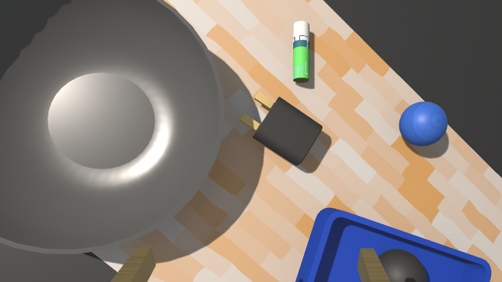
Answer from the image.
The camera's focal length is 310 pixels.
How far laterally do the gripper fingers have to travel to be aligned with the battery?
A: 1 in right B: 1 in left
A: 1 in right
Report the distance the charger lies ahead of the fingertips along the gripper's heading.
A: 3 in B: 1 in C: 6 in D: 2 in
C: 6 in
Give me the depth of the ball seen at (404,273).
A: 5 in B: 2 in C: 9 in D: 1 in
C: 9 in
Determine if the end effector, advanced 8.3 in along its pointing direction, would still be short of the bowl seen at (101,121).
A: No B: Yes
A: No
